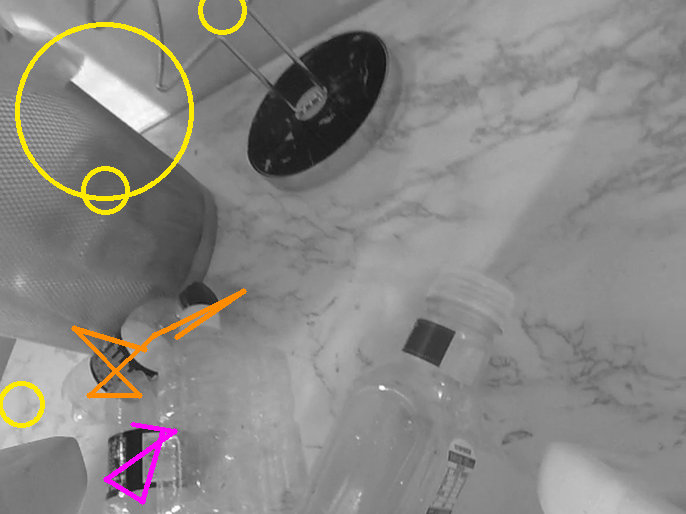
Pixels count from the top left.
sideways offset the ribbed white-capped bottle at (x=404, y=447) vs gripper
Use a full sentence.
The side-to-side move that centers the gripper on the ribbed white-capped bottle at (x=404, y=447) is 4.0 centimeters right.
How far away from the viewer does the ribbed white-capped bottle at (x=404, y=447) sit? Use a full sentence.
The ribbed white-capped bottle at (x=404, y=447) sits 20.0 centimeters from the camera.
